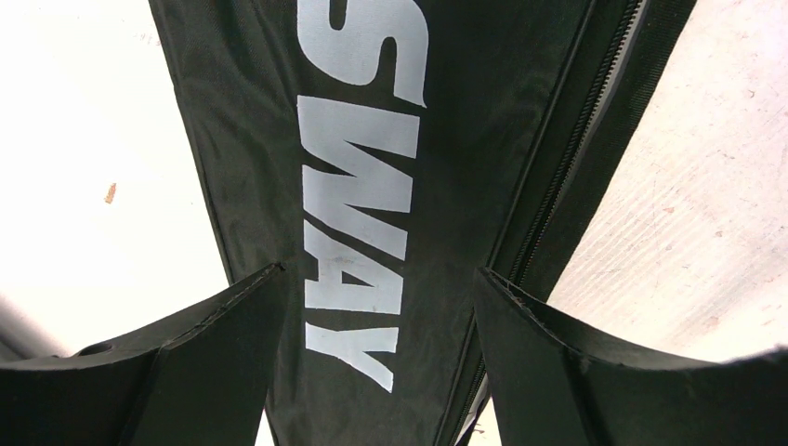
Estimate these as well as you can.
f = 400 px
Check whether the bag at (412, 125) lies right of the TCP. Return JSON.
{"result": true}
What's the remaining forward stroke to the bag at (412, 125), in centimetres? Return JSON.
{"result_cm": 5.2}
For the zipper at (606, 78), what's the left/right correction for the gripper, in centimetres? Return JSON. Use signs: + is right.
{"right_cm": 8.4}
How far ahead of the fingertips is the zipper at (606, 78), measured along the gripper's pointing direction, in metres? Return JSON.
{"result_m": 0.057}
